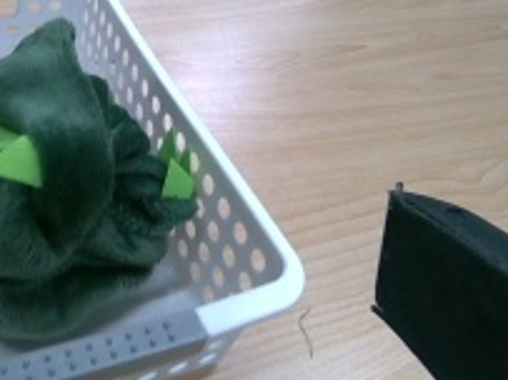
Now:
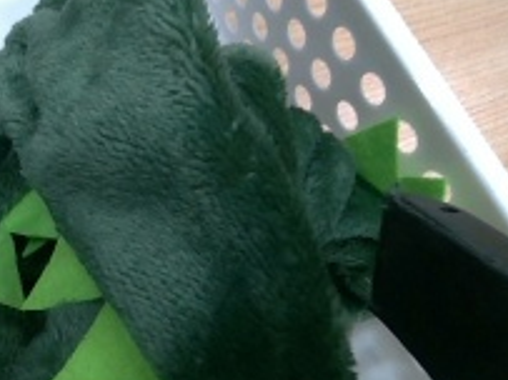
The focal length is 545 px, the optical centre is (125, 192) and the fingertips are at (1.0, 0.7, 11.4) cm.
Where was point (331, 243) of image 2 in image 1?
[132, 173]
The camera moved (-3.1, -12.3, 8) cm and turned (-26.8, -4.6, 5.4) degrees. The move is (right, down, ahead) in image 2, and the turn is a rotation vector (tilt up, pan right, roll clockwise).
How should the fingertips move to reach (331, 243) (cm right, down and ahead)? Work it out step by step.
Same point in image 1: (132, 173)
Lens distortion: small
With the camera's turn undone = (132, 173) rotated by (26.8, 4.6, -5.4) degrees = (165, -111)
Parallax in y = -111 - 243 = -354 px
Pixels from centre = -111 - 192 = -303 px
Depth = (focal length · move down - pixels from centre · move ahead) / parallax = (545 · (-12.3) - (-303) · 8) / (-354) = (-6703.5 - (-2424)) / (-354) = -4279.5 / (-354) = 12.1 cm
Right of the camera = (x - centre x) · depth / focal length = (331 - 125) · 12.1 / 545 = 4.6 cm
Down from the camera = (y - centre y) · depth / focal length = (243 - 192) · 12.1 / 545 = 1.1 cm
From the fingertips = (right, down, depth) - fingertips = (4.6, 1.1, 12.1) - (1.0, 0.7, 11.4) = (3.6, 0.4, 0.7) cm
Would the fingertips close on that exact spot? maybe
